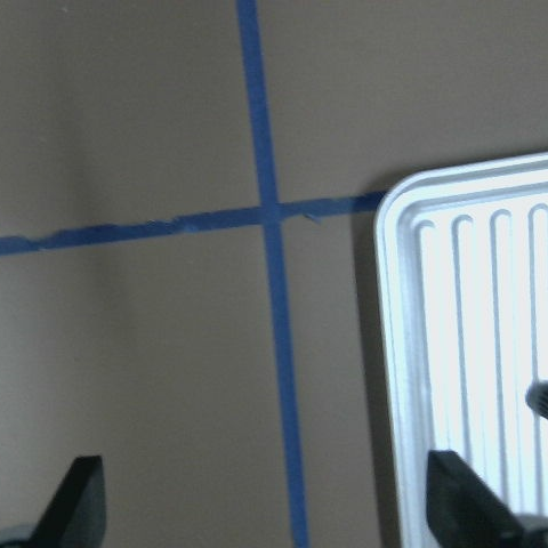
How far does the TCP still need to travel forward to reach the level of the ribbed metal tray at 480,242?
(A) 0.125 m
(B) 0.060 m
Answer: (A)
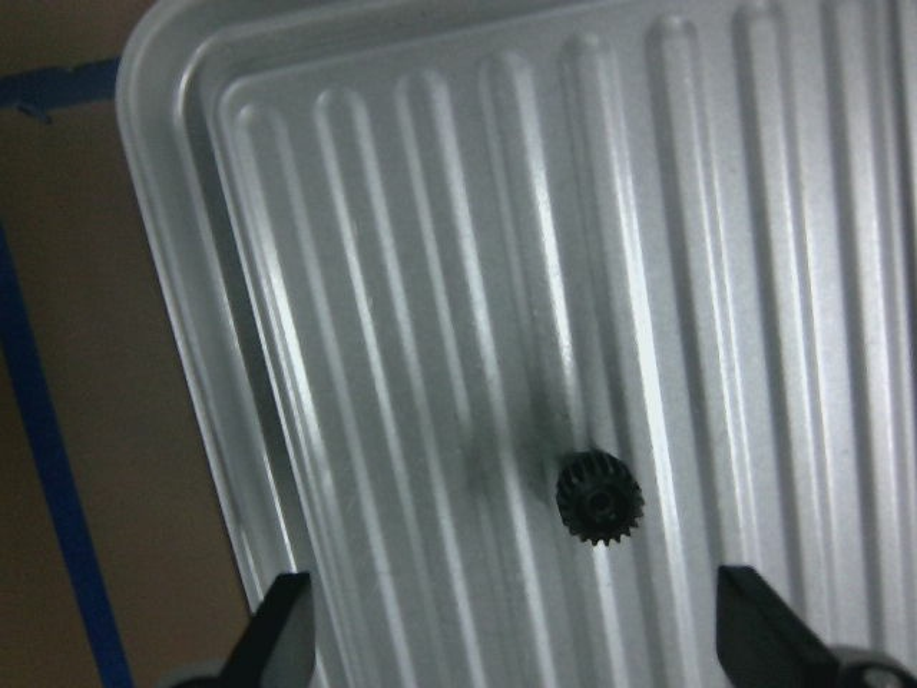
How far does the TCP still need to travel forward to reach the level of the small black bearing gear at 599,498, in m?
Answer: 0.012 m.
